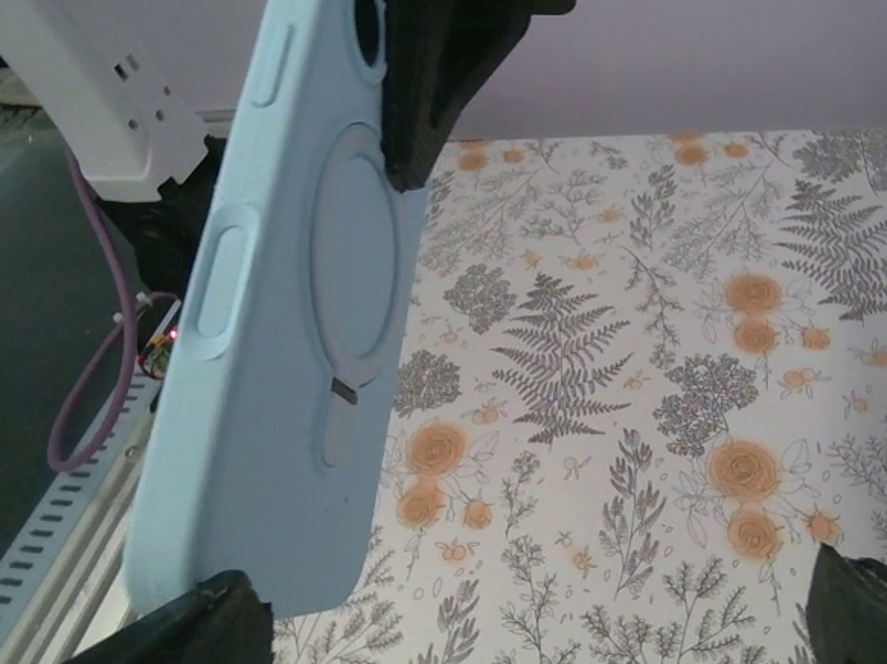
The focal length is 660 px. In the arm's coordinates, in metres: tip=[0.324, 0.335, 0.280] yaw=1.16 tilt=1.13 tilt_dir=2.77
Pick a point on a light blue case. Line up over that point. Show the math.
Light blue case: at (258, 480)
Spot straight below the gripper: below the image
Gap right in the image ≈ -0.047 m
Gap up in the image ≈ 0.019 m
Image right, in the arm's axes = (cos(yaw), sin(yaw)) = (cos(1.16), sin(1.16)) = (0.399, 0.917)
Image up, in the arm's axes = (-sin(yaw), cos(yaw)) = (-0.917, 0.399)
Move = gap right × image right + gap up × image up = -0.047 × (0.399, 0.917) + 0.019 × (-0.917, 0.399) = (-0.036, -0.036) m
Goal = tip + move = (0.324, 0.335) + (-0.036, -0.036) = (0.288, 0.299) m
Distance to move = √((-0.036)² + (-0.036)²) = 0.051 m
Lined up to begin with (within 0.02 m)? 0.051 ≥ 0.02, so no
